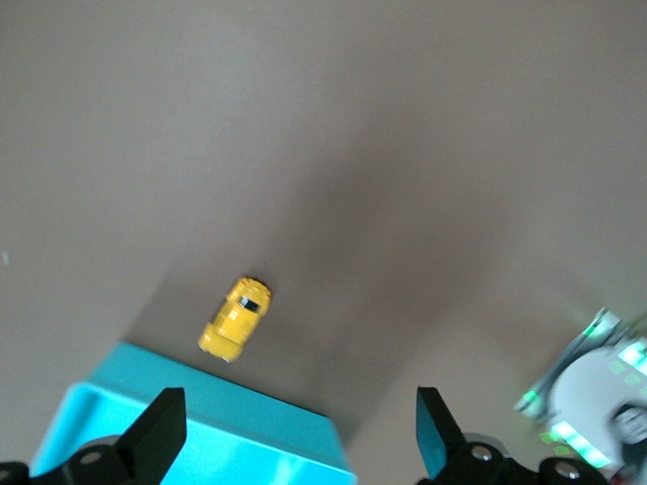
| gripper approach offset of the yellow beetle car | 27.8 centimetres |
| required lateral move for the yellow beetle car | left |
| distance from camera to the teal bin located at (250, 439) | 42.0 centimetres |
